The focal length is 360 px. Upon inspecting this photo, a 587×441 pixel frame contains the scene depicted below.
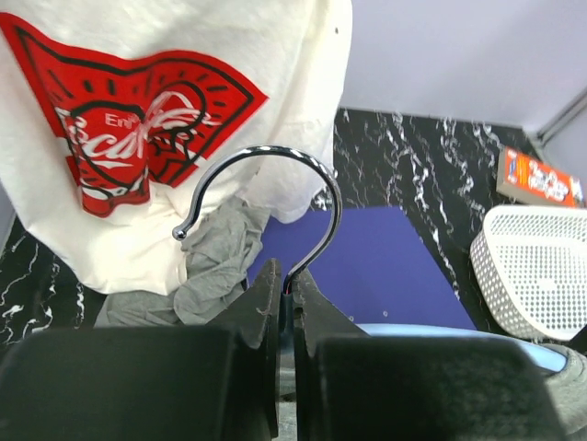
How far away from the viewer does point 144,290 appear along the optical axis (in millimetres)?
517

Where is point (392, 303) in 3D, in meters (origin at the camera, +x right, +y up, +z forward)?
(0.145, -0.121, 0.523)

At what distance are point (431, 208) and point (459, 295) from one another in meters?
0.186

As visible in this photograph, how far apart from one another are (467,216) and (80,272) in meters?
0.700

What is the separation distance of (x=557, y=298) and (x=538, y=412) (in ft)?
2.631

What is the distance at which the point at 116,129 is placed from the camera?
0.337 meters

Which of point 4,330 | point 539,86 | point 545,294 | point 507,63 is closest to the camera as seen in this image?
point 4,330

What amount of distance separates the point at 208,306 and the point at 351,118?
549mm

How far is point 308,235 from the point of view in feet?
1.956

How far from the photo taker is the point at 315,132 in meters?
0.419

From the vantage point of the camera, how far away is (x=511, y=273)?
673mm

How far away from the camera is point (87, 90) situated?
0.300 meters

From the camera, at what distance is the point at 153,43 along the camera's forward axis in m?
0.287

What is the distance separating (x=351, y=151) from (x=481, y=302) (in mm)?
387

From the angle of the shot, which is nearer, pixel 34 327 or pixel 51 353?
pixel 51 353

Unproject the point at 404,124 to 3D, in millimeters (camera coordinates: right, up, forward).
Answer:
(265, 229, 856)

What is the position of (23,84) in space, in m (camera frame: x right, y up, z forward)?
(-0.234, 0.118, 0.309)

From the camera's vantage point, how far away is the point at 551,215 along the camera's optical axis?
0.683m

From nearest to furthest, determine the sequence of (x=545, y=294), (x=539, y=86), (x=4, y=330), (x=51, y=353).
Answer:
(x=51, y=353) < (x=4, y=330) < (x=545, y=294) < (x=539, y=86)

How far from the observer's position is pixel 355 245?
594mm

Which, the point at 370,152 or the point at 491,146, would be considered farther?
the point at 491,146

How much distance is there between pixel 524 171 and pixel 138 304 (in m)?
0.841

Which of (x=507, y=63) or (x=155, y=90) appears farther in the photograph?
(x=507, y=63)
